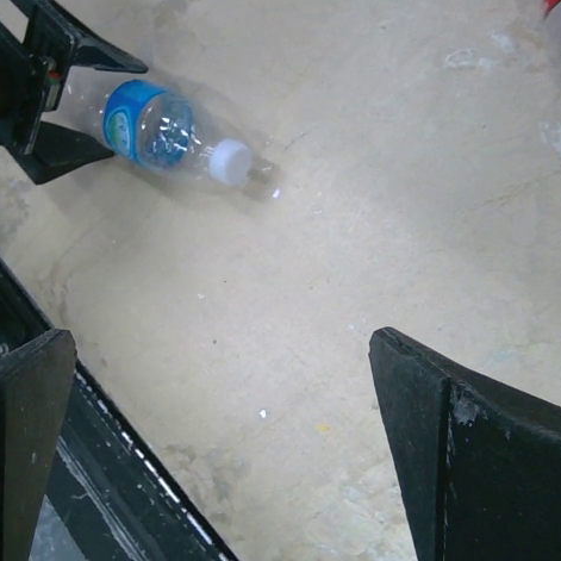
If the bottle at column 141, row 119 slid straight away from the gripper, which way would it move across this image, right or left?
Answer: left
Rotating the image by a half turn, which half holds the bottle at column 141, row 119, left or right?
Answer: right
